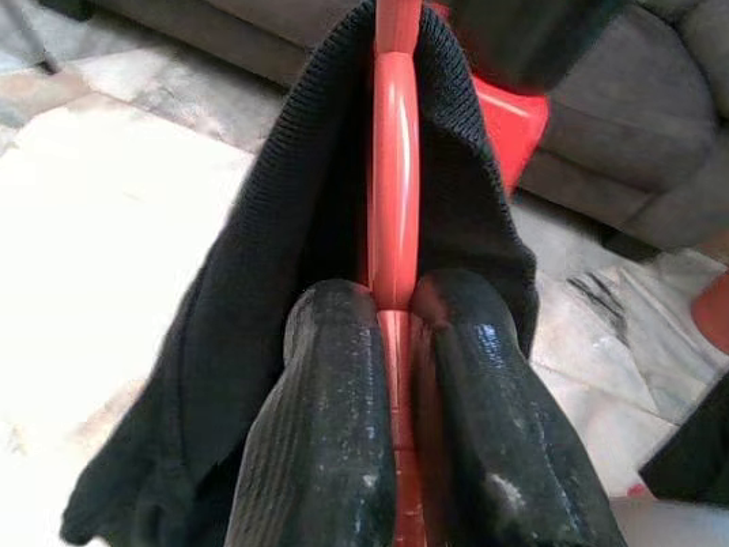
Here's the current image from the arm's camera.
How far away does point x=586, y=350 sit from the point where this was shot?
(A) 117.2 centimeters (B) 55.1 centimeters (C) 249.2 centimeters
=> A
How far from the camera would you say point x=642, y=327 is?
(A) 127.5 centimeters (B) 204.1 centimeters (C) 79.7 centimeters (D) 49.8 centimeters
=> A
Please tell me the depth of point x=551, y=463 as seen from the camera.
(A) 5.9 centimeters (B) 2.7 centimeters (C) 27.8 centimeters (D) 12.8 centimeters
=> A
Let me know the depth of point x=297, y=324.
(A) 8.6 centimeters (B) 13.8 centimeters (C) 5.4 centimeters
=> A
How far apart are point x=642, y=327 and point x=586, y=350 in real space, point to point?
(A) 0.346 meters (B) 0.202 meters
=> B
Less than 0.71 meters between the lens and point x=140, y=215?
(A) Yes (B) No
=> B
